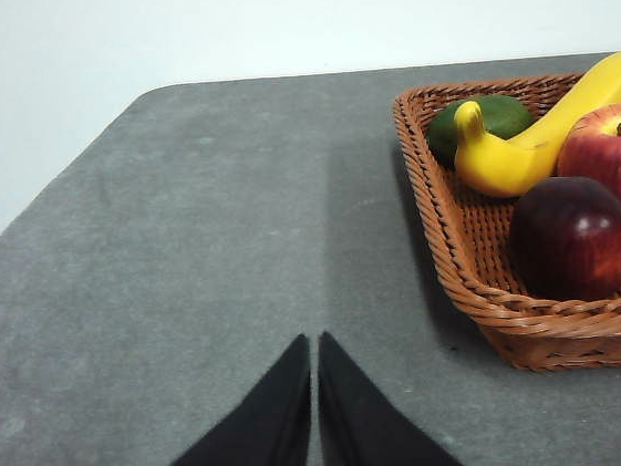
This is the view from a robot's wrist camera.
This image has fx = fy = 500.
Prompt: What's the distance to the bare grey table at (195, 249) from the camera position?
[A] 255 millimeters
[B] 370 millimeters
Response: [B]

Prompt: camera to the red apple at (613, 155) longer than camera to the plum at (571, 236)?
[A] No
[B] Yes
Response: [B]

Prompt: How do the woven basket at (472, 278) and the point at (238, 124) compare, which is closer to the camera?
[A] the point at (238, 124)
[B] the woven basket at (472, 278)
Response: [B]

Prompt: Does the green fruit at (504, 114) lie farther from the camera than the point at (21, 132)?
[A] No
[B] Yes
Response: [A]

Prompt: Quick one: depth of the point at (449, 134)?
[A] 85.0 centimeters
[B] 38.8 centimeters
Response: [B]

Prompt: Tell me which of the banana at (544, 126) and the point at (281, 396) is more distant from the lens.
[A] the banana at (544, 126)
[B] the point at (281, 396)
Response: [A]

